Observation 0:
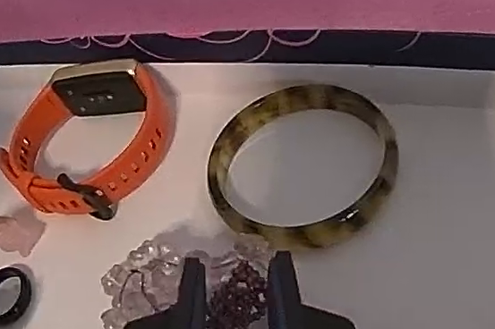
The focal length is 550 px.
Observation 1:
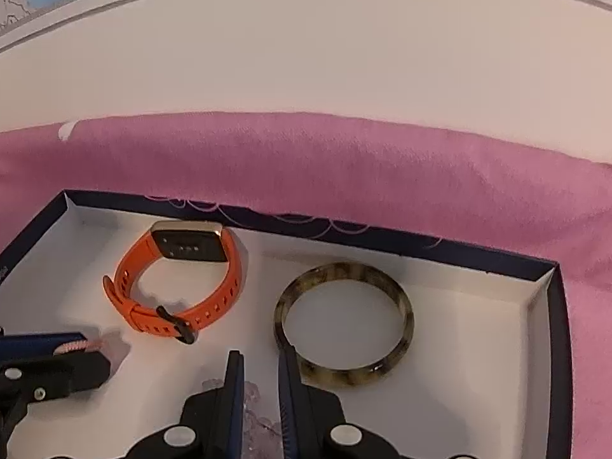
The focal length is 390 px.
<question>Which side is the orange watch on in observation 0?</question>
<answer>Left.</answer>
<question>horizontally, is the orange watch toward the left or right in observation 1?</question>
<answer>Left.</answer>
